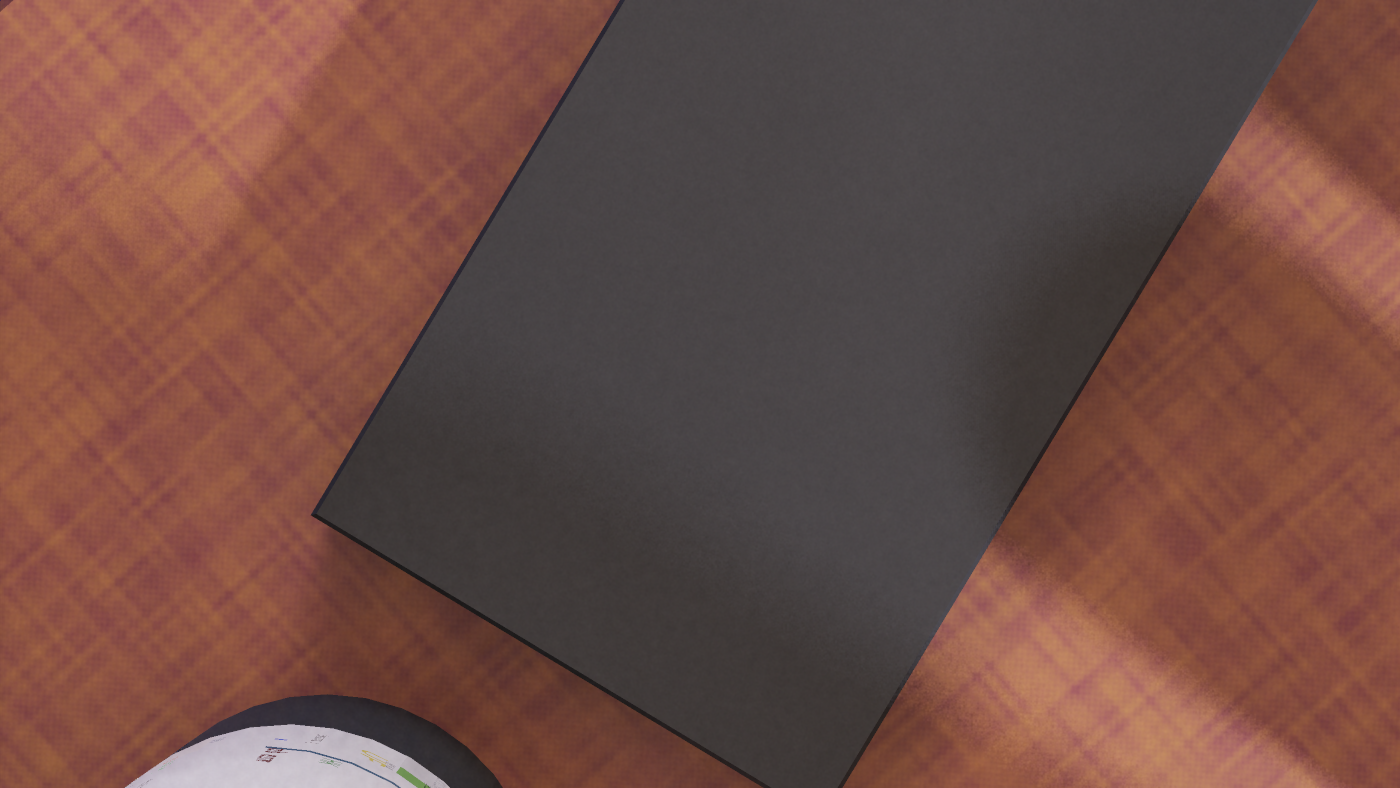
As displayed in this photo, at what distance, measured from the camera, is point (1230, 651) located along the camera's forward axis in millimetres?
463

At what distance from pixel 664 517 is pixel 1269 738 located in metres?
0.115

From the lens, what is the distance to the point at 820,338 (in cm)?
43.6

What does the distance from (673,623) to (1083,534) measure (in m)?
0.077

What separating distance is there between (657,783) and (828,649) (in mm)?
47

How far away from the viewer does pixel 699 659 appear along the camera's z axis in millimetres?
437

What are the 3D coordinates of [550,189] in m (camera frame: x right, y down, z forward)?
(-0.025, -0.034, 0.436)

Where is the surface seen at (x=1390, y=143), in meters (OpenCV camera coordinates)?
(0.120, -0.044, 0.462)

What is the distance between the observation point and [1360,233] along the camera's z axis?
46.2 cm

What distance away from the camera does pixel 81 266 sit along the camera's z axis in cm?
46.3

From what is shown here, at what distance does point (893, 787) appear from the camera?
0.463 meters

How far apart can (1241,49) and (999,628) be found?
108 millimetres

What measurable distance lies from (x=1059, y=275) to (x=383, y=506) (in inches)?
4.62

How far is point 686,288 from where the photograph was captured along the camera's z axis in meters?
0.436

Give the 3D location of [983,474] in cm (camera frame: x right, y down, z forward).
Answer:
(4.7, 1.3, 43.6)

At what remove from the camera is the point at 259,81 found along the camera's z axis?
1.517ft

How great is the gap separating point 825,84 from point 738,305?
0.128 feet

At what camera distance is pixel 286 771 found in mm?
378
